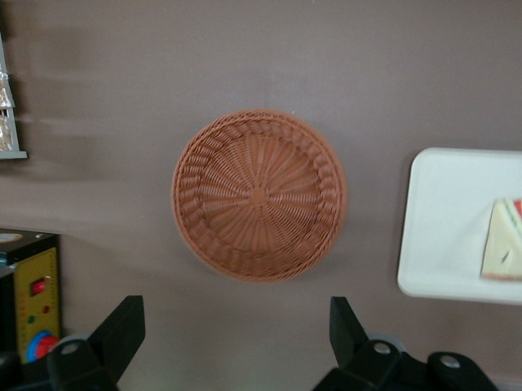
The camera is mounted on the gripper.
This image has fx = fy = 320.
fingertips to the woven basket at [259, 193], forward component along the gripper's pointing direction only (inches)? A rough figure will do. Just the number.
16
